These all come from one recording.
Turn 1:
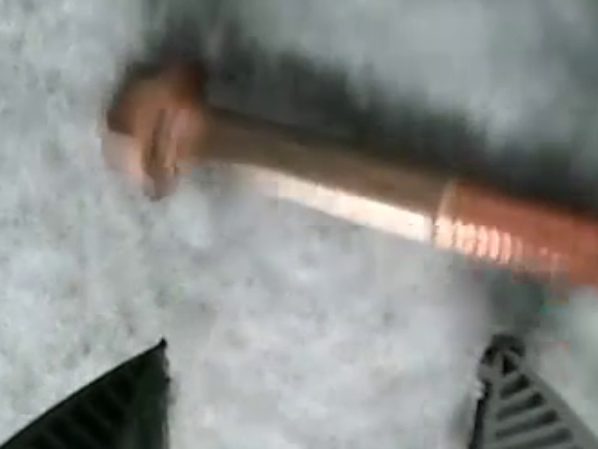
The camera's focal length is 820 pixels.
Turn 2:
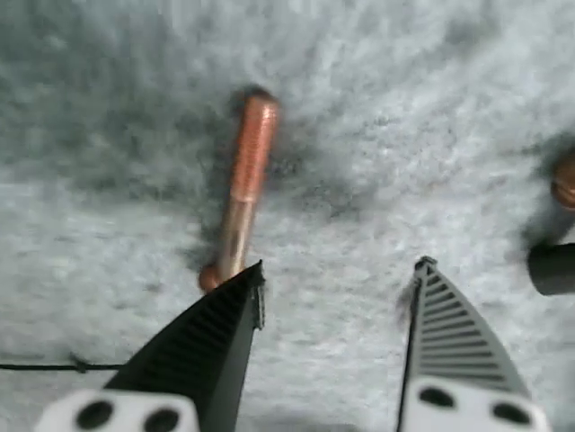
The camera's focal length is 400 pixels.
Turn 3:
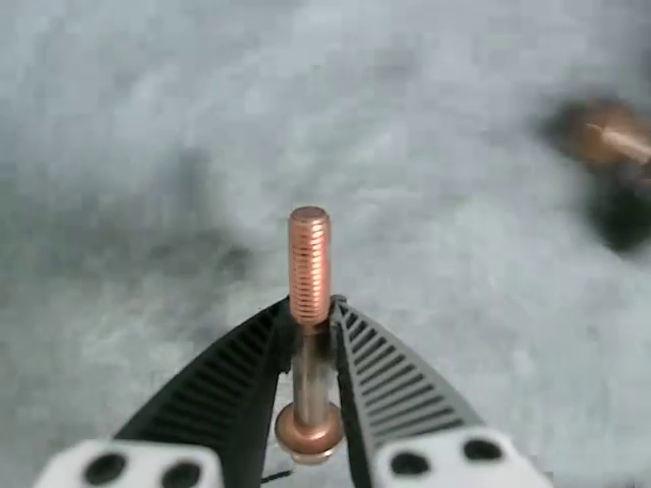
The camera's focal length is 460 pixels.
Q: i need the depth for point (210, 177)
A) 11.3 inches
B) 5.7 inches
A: B
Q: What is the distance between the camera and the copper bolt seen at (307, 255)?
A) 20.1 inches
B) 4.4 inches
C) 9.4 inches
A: B
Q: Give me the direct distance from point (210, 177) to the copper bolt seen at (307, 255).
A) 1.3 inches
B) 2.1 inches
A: B
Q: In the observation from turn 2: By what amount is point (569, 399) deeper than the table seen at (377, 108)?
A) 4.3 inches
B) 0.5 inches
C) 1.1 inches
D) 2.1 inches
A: A
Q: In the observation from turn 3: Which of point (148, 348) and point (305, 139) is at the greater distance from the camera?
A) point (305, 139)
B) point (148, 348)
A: B
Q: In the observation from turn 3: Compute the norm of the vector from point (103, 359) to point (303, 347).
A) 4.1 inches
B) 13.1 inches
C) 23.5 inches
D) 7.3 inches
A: A
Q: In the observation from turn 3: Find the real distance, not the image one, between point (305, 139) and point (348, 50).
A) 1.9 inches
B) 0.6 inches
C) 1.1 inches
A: C
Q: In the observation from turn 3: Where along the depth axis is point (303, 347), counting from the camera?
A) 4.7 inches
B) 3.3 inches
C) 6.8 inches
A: A
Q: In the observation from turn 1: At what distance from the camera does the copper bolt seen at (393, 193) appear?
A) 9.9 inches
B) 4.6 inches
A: B
